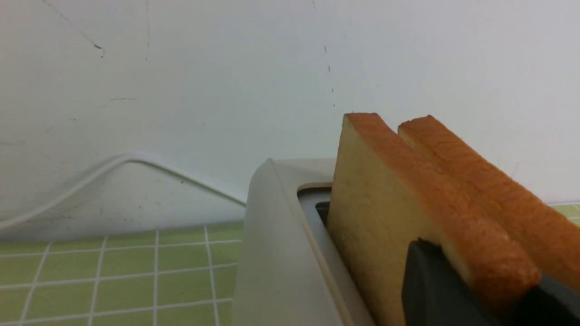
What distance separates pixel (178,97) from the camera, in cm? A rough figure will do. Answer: The camera is 37 cm from pixel (178,97).
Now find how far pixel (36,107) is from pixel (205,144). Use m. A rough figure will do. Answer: Estimated: 0.14 m.
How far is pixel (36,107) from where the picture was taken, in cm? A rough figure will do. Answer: Estimated at 34 cm.
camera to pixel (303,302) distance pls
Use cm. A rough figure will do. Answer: About 16 cm from the camera.
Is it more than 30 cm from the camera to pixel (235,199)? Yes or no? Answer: Yes
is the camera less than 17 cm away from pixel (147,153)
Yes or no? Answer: No
